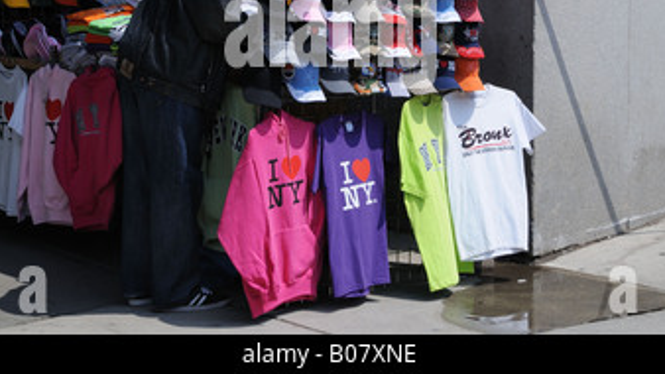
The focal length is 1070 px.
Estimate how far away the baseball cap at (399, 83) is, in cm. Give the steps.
Edges: (389, 68), (401, 98)
True span ≈ 16.7 cm
Apparent span = √((401 - 389)² + (98 - 68)²) = 32 px
Distance = focal length · true span / apparent span = 1070 · 16.7 / 32 = 558.4 cm
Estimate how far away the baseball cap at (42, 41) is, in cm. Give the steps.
Edges: (46, 29), (26, 57)
True span ≈ 21.3 cm
Apparent span = √((46 - 26)² + (57 - 29)²) = 34 px
Distance = focal length · true span / apparent span = 1070 · 21.3 / 34 = 670.3 cm
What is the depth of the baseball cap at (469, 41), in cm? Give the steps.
Edges: (470, 23), (470, 59)
True span ≈ 20.0 cm
Apparent span = 59 - 23 = 36 px
Distance = focal length · true span / apparent span = 1070 · 20.0 / 36 = 594.4 cm
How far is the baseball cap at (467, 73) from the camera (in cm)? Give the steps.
Edges: (469, 59), (469, 92)
True span ≈ 18.5 cm
Apparent span = 92 - 59 = 33 px
Distance = focal length · true span / apparent span = 1070 · 18.5 / 33 = 599.8 cm
